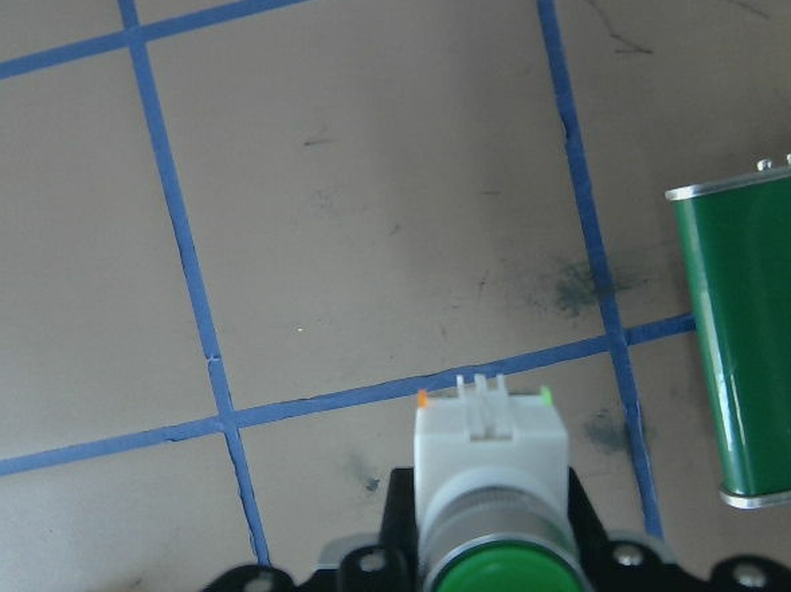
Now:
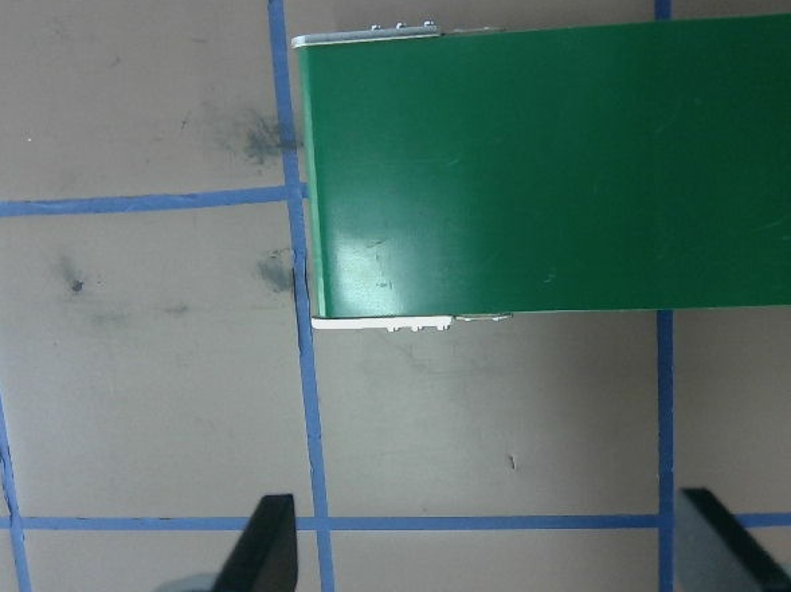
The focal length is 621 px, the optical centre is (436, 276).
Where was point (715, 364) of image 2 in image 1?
out of view
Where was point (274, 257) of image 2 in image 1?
[602, 415]
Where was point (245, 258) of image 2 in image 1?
[568, 422]
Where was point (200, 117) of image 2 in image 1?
[500, 275]
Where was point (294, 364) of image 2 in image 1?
[639, 531]
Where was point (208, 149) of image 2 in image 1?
[513, 309]
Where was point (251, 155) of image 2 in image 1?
[564, 307]
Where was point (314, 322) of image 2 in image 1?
[737, 501]
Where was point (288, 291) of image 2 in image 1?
[622, 452]
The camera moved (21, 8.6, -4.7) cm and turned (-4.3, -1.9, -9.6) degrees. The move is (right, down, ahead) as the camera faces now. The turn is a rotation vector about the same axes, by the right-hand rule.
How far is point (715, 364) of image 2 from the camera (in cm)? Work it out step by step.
Match in image 1: out of view, so can't triangulate
Depth by eye ≈ 40.6 cm
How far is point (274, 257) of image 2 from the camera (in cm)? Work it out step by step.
Match in image 1: (602, 415)
Lens distortion: small
Corrected for the turn = (602, 415) rotated by (4.3, 1.9, 9.6) degrees = (600, 395)
Disparity in x = 600 - 274 = 326 px
Pixels from centre = 600 - 436 = 164 px
Depth = (focal length × move right - pixels from centre × move ahead) / disparity = (621 × 21 - 164 × (-4.7)) / 326 = (13041 - (-770.8)) / 326 = 13811.8 / 326 = 42.4 cm
